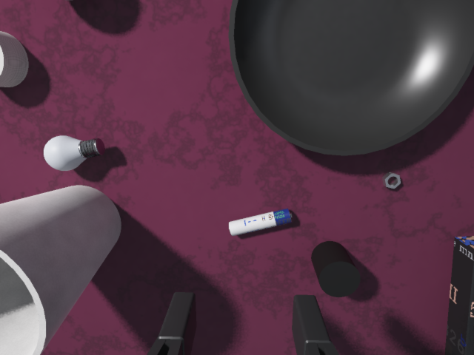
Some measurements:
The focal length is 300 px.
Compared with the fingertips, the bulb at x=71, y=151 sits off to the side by 4.5 in left.
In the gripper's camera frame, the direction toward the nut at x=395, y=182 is up.
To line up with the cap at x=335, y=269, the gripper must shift right.
